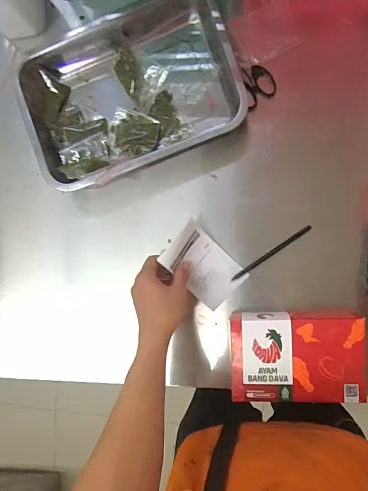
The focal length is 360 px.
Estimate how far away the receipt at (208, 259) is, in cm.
52.7
